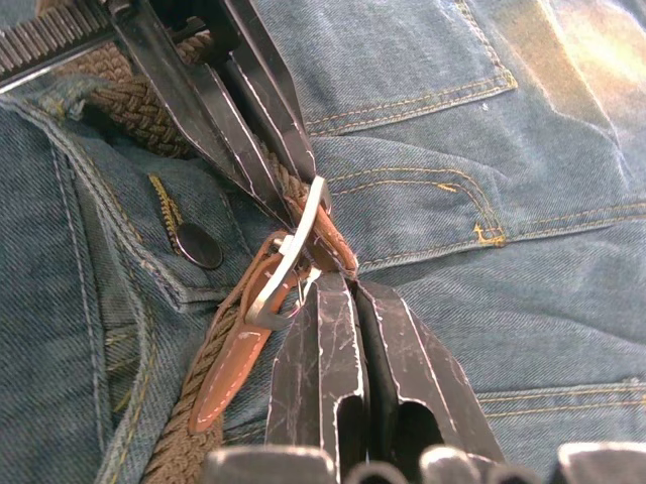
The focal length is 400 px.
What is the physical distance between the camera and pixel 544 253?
0.631 feet

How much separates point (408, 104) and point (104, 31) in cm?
14.5

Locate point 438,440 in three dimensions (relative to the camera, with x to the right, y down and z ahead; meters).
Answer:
(0.016, 0.029, 0.057)

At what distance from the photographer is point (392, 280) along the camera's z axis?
0.164m

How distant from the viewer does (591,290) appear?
7.64 inches

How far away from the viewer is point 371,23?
0.717 feet

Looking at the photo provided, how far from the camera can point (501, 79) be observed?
23.6 cm

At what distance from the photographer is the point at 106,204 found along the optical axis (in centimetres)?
10.7

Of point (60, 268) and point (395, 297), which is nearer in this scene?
point (395, 297)

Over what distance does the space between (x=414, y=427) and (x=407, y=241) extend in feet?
0.379

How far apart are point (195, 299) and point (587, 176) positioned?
0.723 ft

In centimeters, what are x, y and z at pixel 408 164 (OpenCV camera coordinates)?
(3.9, -3.5, 18.6)

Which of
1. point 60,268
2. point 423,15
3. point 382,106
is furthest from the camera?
point 423,15

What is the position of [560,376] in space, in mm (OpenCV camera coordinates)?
(108, 63, 180)

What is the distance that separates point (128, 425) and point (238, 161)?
0.075m

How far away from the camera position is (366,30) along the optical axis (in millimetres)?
215

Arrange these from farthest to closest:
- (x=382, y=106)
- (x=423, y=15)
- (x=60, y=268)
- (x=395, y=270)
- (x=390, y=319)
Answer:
(x=423, y=15)
(x=382, y=106)
(x=395, y=270)
(x=60, y=268)
(x=390, y=319)

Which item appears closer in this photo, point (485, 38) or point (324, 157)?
point (324, 157)

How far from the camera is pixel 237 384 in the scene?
108 mm

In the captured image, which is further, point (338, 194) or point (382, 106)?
point (382, 106)

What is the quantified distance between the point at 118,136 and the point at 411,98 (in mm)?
143

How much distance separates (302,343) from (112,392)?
7.9 centimetres

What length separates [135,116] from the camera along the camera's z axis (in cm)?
12.8
